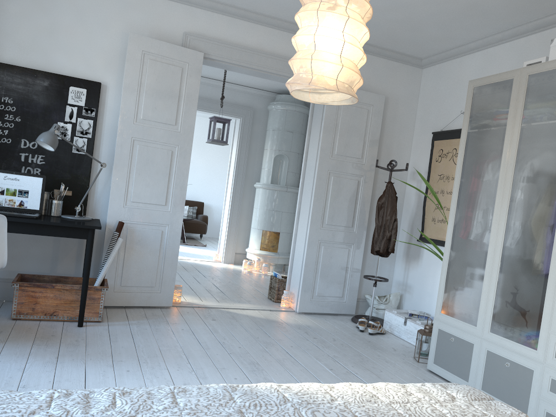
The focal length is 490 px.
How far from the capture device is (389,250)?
4804mm

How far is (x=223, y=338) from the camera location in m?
3.80

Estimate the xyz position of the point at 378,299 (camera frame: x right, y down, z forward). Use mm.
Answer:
(1066, 964, 5171)

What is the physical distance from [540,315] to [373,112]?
2813 millimetres

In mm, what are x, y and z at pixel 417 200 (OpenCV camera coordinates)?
(1483, -85, 5215)

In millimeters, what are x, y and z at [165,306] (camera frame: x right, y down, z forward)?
(-1038, 908, 4521)

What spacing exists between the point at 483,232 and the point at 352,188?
1.76 metres

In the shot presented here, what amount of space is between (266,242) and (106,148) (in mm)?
3631

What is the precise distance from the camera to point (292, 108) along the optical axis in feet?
24.6

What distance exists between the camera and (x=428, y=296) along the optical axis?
16.0 ft

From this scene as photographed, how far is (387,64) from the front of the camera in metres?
5.25

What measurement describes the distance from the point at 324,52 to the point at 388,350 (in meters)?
2.84

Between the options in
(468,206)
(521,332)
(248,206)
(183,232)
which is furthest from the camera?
(183,232)

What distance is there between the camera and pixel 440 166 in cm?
488

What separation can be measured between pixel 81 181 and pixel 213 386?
329 centimetres

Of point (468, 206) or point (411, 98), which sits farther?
point (468, 206)

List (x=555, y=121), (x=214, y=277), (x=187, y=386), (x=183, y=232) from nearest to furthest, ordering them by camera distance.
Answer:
(x=187, y=386) < (x=555, y=121) < (x=214, y=277) < (x=183, y=232)

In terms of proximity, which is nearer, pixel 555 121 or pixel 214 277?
pixel 555 121

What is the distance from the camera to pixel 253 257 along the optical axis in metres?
7.58

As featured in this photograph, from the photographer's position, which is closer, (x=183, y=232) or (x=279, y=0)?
(x=279, y=0)

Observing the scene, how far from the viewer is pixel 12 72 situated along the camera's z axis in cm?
395

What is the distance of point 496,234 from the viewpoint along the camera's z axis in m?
3.21

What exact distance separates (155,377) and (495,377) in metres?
2.11
